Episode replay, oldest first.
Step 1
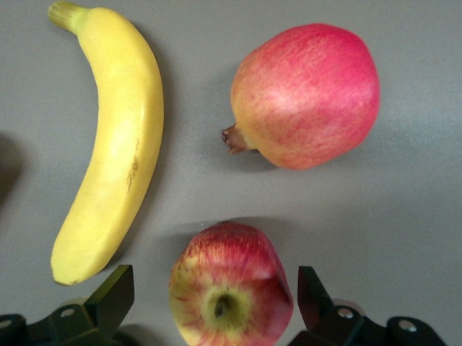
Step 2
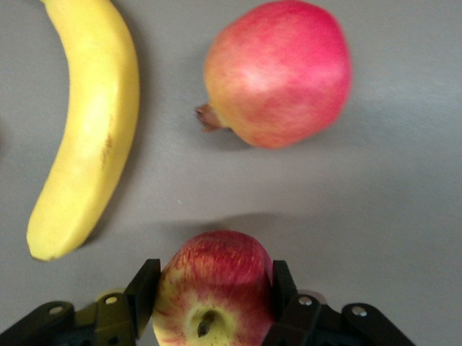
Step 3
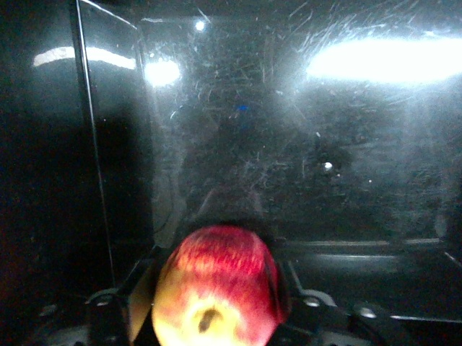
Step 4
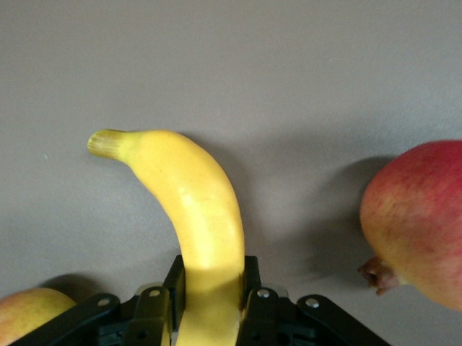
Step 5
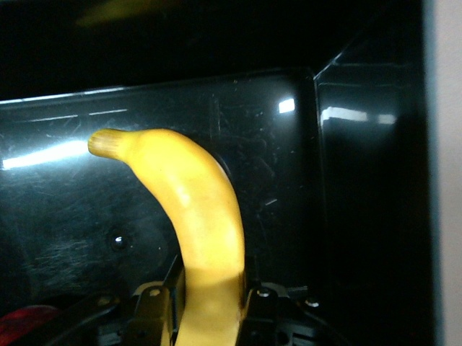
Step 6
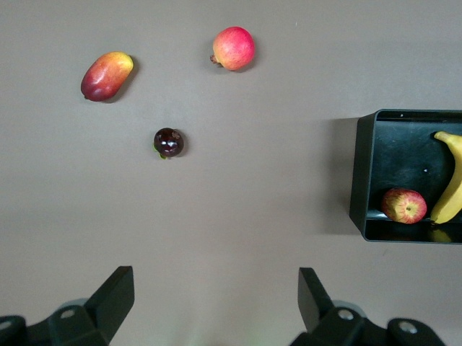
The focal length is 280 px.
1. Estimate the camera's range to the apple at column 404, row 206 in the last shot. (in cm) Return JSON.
{"answer_cm": 53.6}
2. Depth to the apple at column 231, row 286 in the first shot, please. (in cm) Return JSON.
{"answer_cm": 14.0}
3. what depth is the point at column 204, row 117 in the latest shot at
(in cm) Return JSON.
{"answer_cm": 59.6}
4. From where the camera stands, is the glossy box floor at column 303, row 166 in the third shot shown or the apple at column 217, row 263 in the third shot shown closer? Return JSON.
{"answer": "apple"}
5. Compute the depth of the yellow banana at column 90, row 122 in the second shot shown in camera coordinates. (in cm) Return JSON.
{"answer_cm": 16.1}
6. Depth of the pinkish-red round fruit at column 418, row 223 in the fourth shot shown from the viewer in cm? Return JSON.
{"answer_cm": 10.9}
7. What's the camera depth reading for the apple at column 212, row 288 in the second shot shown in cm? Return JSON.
{"answer_cm": 12.4}
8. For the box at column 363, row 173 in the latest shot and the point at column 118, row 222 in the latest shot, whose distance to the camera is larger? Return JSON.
{"answer": "point at column 118, row 222 in the latest shot"}
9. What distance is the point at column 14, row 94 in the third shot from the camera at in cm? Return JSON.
{"answer_cm": 17.7}
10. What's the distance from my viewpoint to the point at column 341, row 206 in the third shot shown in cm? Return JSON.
{"answer_cm": 18.0}
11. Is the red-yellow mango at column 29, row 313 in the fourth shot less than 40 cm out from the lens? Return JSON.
{"answer": true}
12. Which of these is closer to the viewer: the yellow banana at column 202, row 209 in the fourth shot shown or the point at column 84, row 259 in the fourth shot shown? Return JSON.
{"answer": "yellow banana at column 202, row 209 in the fourth shot shown"}
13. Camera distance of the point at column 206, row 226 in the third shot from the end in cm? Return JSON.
{"answer_cm": 13.6}
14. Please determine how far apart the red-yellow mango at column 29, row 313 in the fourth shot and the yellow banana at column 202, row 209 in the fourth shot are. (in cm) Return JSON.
{"answer_cm": 11.3}
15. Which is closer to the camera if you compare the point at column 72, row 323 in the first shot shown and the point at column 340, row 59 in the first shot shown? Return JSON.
{"answer": "point at column 72, row 323 in the first shot shown"}
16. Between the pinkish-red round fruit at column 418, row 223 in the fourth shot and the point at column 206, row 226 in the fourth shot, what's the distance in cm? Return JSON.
{"answer_cm": 9.0}
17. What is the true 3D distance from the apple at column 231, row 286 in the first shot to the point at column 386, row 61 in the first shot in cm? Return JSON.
{"answer_cm": 17.4}
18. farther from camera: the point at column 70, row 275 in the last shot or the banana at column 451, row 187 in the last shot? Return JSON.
{"answer": "point at column 70, row 275 in the last shot"}
